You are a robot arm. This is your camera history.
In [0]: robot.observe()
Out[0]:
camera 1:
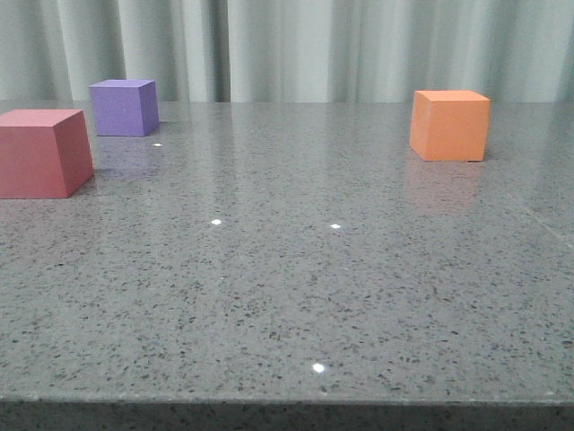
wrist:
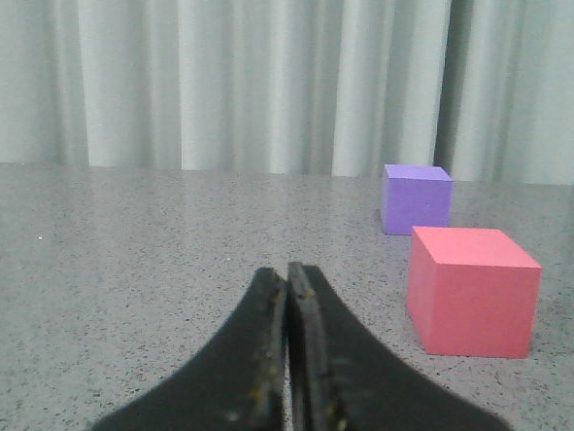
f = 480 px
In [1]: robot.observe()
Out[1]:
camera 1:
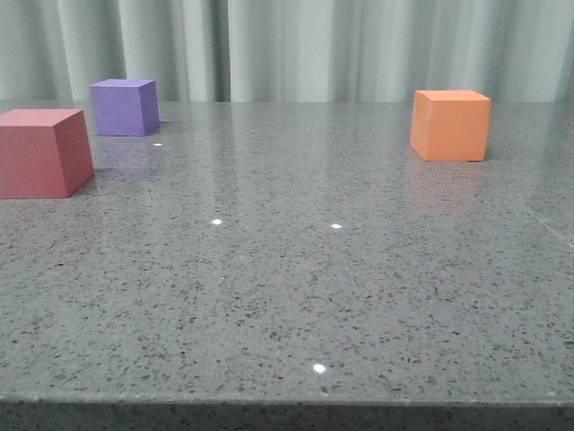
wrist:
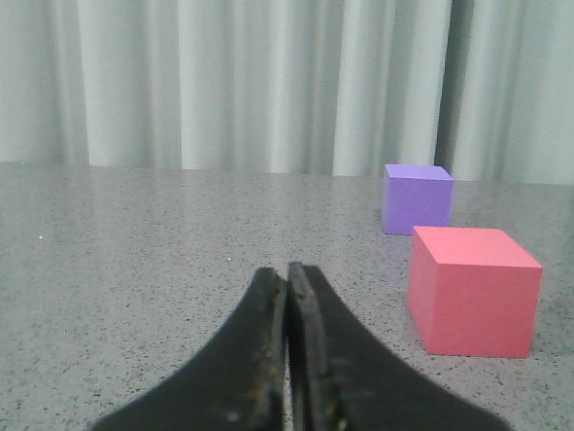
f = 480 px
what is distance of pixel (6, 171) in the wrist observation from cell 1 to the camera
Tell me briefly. It's 0.694 m away.
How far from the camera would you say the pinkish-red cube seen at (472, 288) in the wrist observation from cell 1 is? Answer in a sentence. The pinkish-red cube seen at (472, 288) in the wrist observation from cell 1 sits about 0.281 m away.
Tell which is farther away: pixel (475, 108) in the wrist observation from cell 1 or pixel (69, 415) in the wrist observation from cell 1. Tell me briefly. Farther: pixel (475, 108) in the wrist observation from cell 1
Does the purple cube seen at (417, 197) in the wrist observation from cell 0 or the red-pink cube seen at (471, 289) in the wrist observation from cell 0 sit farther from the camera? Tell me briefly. The purple cube is further away.
